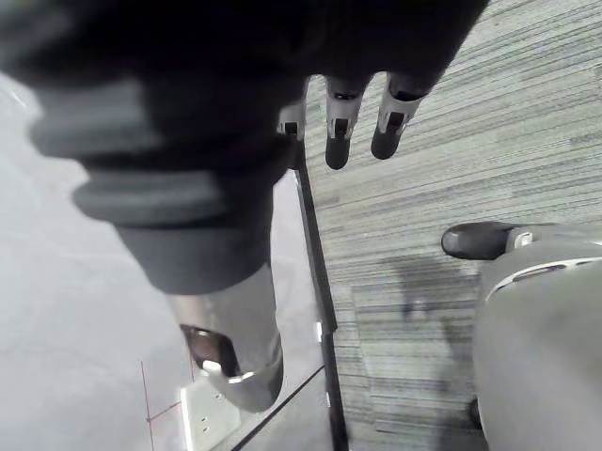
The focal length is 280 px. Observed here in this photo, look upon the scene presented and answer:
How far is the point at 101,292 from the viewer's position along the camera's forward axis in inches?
11.35

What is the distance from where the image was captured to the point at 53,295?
253mm

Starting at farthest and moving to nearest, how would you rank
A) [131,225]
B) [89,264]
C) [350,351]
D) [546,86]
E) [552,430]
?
[350,351]
[546,86]
[89,264]
[552,430]
[131,225]

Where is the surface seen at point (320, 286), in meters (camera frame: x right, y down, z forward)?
(0.071, 0.132, 0.730)

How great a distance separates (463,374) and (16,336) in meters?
0.71

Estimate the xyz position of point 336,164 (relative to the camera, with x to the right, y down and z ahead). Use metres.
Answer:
(0.029, -0.047, 0.190)

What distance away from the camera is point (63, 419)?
24.1 cm

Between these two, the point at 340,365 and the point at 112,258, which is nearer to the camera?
the point at 112,258

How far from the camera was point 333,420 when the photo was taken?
66.6cm

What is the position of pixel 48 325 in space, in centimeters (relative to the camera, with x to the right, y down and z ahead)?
(-21.4, 8.0, 24.6)

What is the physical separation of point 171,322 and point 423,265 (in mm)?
521

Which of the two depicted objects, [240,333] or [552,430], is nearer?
[240,333]

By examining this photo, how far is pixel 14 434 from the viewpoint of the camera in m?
0.21

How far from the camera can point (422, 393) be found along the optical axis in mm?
621

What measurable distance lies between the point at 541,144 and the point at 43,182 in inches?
30.18

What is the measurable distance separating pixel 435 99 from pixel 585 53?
26.1 cm

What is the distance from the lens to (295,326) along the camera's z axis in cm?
60.3

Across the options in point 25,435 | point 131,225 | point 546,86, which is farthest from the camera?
point 546,86

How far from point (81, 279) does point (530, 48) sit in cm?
83.2

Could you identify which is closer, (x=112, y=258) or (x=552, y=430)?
(x=552, y=430)

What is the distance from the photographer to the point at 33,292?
241mm

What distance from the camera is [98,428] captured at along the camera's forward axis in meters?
0.26

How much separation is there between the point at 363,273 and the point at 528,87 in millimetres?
500
